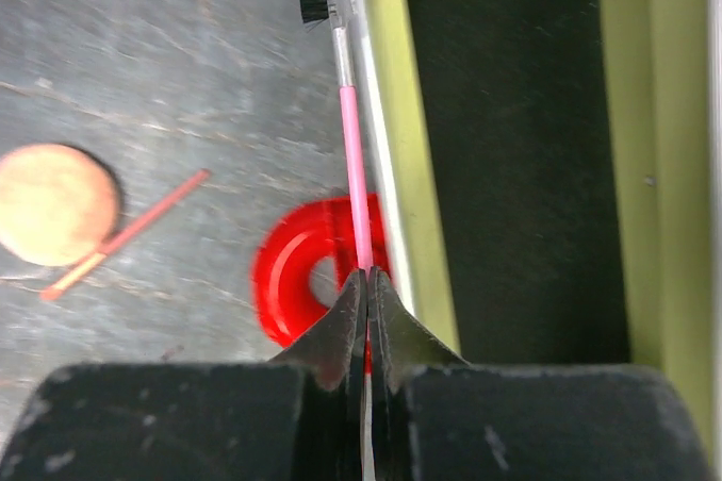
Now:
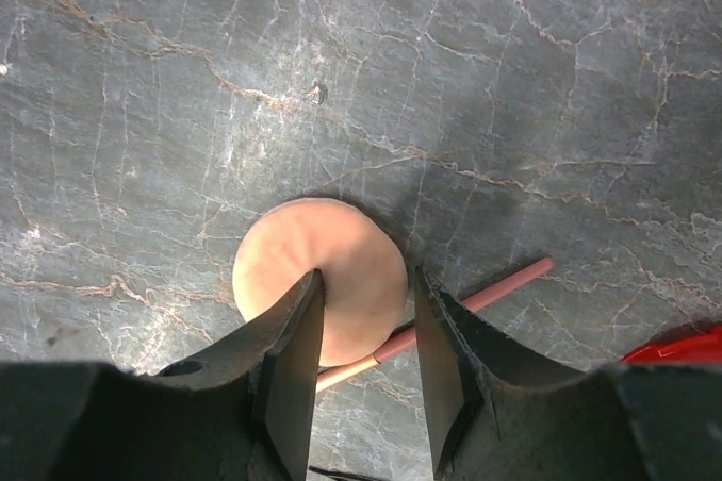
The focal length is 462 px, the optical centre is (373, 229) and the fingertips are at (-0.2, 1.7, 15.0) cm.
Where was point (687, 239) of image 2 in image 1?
[281, 153]
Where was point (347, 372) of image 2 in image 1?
[78, 271]
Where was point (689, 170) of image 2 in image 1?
[270, 114]
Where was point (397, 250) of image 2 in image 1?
[110, 178]
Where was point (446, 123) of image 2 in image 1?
[134, 98]
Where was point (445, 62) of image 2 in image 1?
[126, 63]
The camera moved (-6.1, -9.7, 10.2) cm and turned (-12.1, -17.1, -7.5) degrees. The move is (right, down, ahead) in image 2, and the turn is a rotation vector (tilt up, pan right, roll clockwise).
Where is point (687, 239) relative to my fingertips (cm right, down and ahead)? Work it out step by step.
Same point in image 1: (281, 153)
Lens distortion: small
Corrected for the turn = (281, 153) rotated by (12.1, 17.1, 7.5) degrees = (437, 46)
Disparity in x = 437 - 687 = -250 px
Pixels from centre = 437 - 373 = 64 px
Depth = (focal length * move right - pixels from centre * move ahead) / disparity = (462 * (-6.1) - 64 * 10.2) / (-250) = (-2818.2 - 652.8) / (-250) = -3471 / (-250) = 13.9 cm
Right of the camera = (x - centre x) * depth / focal length = (687 - 373) * 13.9 / 462 = 9.4 cm
Down from the camera = (y - centre y) * depth / focal length = (239 - 229) * 13.9 / 462 = 0.3 cm
Offset = (right, down, depth) - fingertips = (9.4, 0.3, 13.9) - (-0.2, 1.7, 15.0) = (9.6, -1.4, -1.1) cm
Between the fingers? no
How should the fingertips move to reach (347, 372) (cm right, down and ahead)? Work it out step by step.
Same point in image 1: (78, 271)
Lens distortion: small
Corrected for the turn = (78, 271) rotated by (12.1, 17.1, 7.5) degrees = (247, 147)
Disparity in y = 147 - 372 = -225 px
Pixels from centre = 147 - 229 = -82 px
Depth = (focal length * move down - pixels from centre * move ahead) / disparity = (462 * (-9.7) - (-82) * 10.2) / (-225) = (-4481.4 - (-836.4)) / (-225) = -3645 / (-225) = 16.2 cm
Right of the camera = (x - centre x) * depth / focal length = (347 - 373) * 16.2 / 462 = -0.9 cm
Down from the camera = (y - centre y) * depth / focal length = (372 - 229) * 16.2 / 462 = 5.0 cm
Offset = (right, down, depth) - fingertips = (-0.9, 5.0, 16.2) - (-0.2, 1.7, 15.0) = (-0.7, 3.3, 1.2) cm
Between the fingers? no
